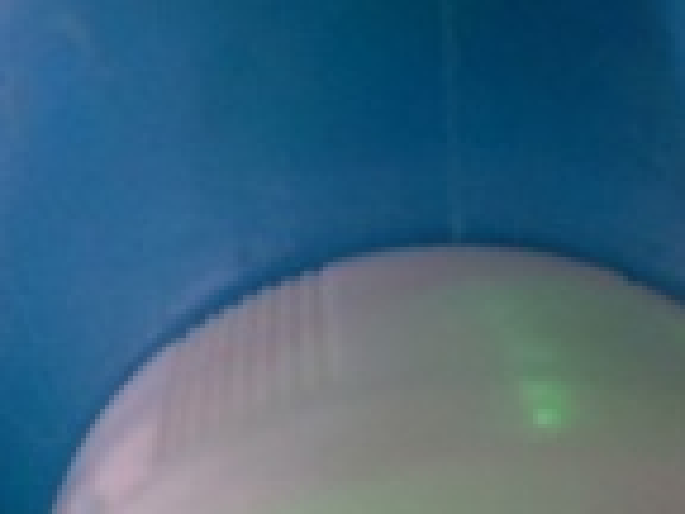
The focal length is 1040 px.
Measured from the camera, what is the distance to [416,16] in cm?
7.5

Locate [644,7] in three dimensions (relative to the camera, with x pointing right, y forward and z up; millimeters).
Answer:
(23, 81, 19)

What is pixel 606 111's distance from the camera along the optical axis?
79mm

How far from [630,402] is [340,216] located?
2.4cm

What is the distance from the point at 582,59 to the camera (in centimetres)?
7.8

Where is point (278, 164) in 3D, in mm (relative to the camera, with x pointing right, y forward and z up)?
(-5, 75, 7)

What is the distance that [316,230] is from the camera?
0.245 ft

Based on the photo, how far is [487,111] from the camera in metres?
0.08

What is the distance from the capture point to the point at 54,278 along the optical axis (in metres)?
0.08

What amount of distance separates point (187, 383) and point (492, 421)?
2.1cm

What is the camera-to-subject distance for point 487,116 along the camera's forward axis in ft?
0.25

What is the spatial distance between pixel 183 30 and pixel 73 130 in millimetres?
12

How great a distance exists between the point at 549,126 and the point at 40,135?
4.0 cm

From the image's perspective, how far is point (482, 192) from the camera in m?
0.08

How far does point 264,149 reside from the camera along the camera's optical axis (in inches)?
2.97

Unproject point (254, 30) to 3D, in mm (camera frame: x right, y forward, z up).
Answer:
(-7, 76, 17)
